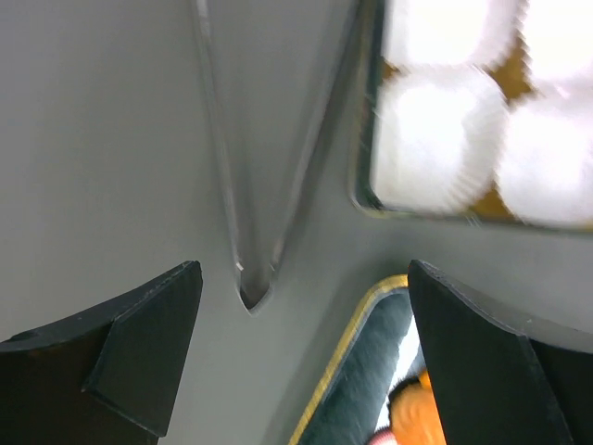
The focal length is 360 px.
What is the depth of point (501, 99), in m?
0.213
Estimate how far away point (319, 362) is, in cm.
23.8
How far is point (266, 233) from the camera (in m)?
0.236
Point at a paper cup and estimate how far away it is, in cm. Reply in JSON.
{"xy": [441, 118], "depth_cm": 21.6}
